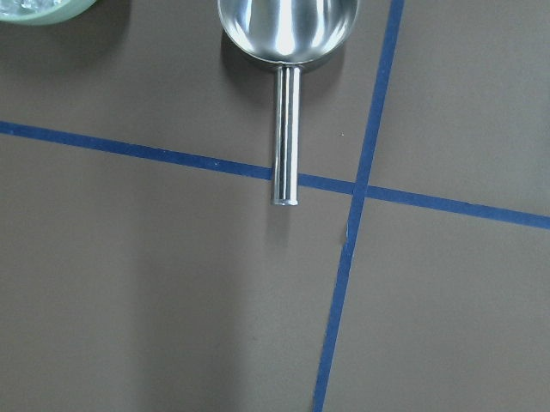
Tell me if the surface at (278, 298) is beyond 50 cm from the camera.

No

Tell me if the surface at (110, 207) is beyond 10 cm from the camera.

Yes

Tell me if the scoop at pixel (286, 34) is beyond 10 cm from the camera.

Yes

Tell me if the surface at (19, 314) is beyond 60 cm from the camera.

No

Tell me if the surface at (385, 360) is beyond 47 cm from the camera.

No

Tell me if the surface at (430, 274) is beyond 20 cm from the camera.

Yes

